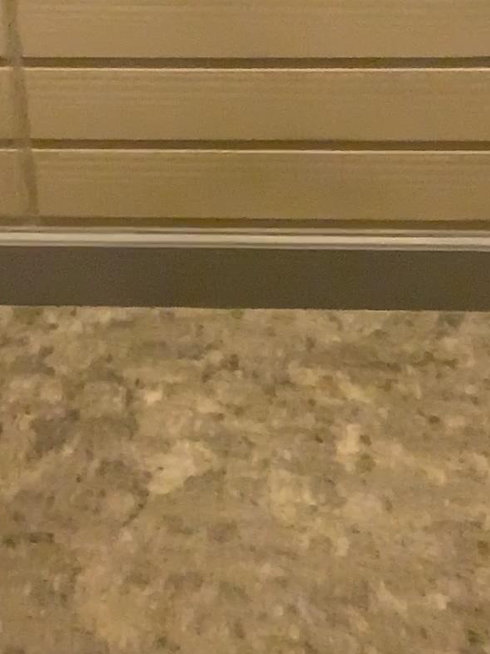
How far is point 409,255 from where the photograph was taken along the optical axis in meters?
4.87

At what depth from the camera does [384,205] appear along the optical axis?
4.79 meters

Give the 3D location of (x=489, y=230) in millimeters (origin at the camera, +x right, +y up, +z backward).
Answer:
(891, 352, -4810)

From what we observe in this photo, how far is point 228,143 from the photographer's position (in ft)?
15.5

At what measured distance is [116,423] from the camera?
429 cm

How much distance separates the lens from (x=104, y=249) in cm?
492

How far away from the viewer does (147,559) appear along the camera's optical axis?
12.1 feet

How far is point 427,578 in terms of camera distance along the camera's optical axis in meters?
3.59

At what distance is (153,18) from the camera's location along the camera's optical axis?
4.51 m

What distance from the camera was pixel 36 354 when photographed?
4694 millimetres
